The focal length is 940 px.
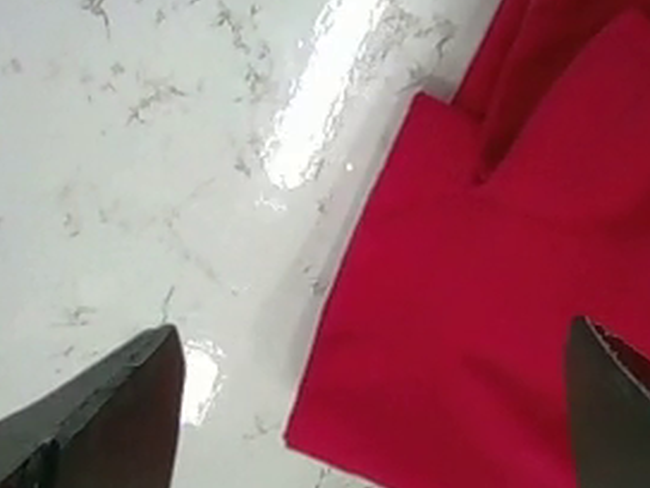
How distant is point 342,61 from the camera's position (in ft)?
0.754

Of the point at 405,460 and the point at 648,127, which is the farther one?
the point at 405,460

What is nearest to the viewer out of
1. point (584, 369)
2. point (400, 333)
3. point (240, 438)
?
point (584, 369)

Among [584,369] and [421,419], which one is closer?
[584,369]

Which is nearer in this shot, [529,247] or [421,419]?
[529,247]

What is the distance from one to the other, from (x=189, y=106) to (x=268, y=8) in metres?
0.035

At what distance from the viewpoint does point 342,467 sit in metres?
0.268

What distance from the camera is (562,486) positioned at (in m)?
0.257

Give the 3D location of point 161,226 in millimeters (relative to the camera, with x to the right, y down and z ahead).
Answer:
(-45, -5, 264)

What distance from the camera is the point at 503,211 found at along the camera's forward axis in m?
0.229

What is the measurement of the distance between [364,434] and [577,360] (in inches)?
5.21

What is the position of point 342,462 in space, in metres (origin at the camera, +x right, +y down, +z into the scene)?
(0.005, 0.062, 0.268)

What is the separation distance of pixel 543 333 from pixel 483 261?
0.083 ft

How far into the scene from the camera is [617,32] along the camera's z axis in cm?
20.5

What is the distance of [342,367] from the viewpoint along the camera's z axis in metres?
0.256

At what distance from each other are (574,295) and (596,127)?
0.144ft

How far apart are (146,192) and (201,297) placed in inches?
1.34

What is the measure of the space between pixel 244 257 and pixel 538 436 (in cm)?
9.4

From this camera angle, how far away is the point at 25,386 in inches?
11.96

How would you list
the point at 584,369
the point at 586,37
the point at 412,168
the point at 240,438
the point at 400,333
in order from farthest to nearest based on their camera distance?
1. the point at 240,438
2. the point at 400,333
3. the point at 412,168
4. the point at 586,37
5. the point at 584,369

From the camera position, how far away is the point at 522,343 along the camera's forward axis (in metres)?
0.243

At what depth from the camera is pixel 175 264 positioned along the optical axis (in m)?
0.268

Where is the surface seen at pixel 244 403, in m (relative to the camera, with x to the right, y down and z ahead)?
(-0.024, 0.048, 0.284)
